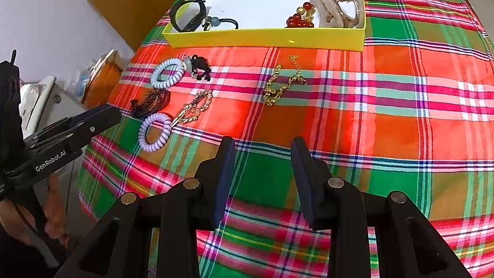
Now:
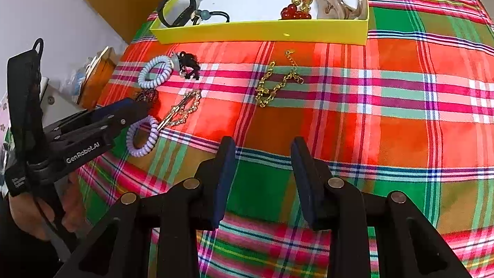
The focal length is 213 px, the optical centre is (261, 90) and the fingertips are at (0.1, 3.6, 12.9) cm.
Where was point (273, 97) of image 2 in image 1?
[280, 96]
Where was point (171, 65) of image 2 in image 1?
[184, 67]
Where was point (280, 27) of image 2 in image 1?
[286, 34]
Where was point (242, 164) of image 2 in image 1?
[251, 156]
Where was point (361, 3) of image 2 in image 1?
[359, 14]
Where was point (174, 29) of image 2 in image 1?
[185, 34]
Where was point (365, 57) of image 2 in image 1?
[362, 62]
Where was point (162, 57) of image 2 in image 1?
[174, 60]
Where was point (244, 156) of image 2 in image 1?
[252, 149]
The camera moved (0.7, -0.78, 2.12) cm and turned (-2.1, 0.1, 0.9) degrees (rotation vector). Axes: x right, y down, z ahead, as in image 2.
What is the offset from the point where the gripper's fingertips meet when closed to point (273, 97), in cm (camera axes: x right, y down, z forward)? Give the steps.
In image 1: (280, 96)
Lens distortion: small
Corrected for the turn = (280, 96) rotated by (2.1, -0.1, -0.9) degrees = (280, 88)
Parallax in y = 88 - 97 = -9 px, too small to triangulate
Depth: about 18.8 cm
Right of the camera = (x - centre x) * depth / focal length = (273 - 261) * 18.8 / 213 = 1.1 cm
Down from the camera = (y - centre y) * depth / focal length = (97 - 90) * 18.8 / 213 = 0.6 cm
From the fingertips = (right, down, depth) - fingertips = (1.1, 0.6, 18.8) - (0.1, 3.6, 12.9) = (1.0, -3.0, 5.9) cm
Between the fingers? no
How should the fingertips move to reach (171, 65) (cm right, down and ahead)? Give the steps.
In image 1: (184, 67)
Lens distortion: too large to triangulate
Depth: about 23.4 cm
Right of the camera: about -10.6 cm
Down from the camera: about -2.9 cm
From the fingertips = (right, down, depth) - fingertips = (-10.6, -2.9, 23.4) - (0.1, 3.6, 12.9) = (-10.7, -6.5, 10.5) cm
Between the fingers? no
